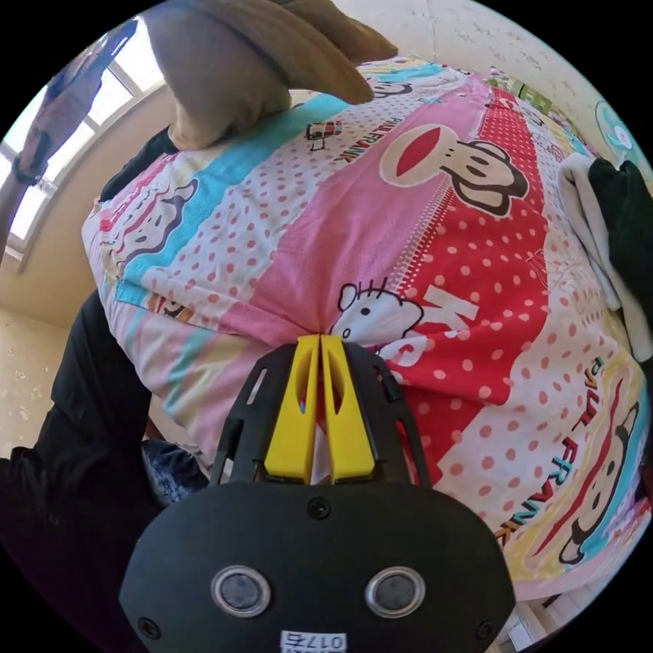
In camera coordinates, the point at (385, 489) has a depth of 0.045 m.
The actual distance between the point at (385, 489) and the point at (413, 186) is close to 0.256 m.
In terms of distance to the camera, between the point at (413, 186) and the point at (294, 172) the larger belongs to the point at (294, 172).
